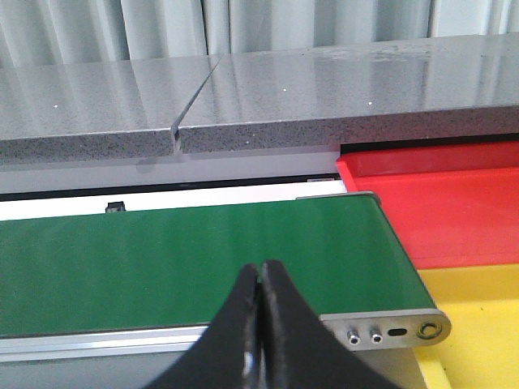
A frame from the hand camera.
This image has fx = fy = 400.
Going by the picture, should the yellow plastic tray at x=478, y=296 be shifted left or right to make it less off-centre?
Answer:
Left
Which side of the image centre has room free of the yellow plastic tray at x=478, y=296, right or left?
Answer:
Left
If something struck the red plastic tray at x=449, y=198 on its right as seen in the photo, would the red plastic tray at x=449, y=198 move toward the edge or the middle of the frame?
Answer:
The middle
